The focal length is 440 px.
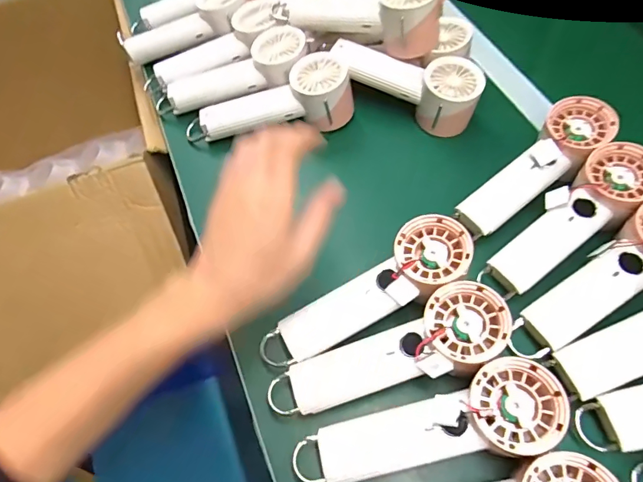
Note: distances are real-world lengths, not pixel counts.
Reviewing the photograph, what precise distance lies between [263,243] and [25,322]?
17.89 inches

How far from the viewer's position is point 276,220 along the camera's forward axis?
1.063 ft

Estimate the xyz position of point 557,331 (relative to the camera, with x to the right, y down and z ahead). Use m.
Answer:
(0.198, 0.076, 0.361)

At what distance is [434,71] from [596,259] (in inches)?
9.89

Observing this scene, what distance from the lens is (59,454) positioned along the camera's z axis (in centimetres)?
28.3

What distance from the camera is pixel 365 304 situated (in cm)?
37.0

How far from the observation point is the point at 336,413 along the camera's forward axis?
0.344m

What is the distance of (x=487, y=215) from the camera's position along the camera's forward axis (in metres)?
0.417

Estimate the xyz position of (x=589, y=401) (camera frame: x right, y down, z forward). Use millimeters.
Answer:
(208, 125, 333)

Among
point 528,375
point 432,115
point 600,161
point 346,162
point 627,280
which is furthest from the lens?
point 346,162

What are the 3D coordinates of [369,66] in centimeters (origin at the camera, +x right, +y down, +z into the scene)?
(5.3, -19.2, 48.2)

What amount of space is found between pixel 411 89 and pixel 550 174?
6.75 inches

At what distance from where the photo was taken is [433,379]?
33.2 cm

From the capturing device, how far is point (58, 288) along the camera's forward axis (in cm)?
58.9

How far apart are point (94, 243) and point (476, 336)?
0.470 meters

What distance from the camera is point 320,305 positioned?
0.376 meters

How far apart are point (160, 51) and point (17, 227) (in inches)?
11.11

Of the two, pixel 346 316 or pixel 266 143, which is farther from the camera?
pixel 346 316

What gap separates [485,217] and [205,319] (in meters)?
0.272

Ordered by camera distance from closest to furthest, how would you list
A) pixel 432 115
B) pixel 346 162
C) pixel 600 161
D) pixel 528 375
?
1. pixel 528 375
2. pixel 600 161
3. pixel 432 115
4. pixel 346 162

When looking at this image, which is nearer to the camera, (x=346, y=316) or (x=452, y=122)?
(x=346, y=316)

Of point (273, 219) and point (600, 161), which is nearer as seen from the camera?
point (273, 219)

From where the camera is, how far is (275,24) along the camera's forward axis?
1.735ft
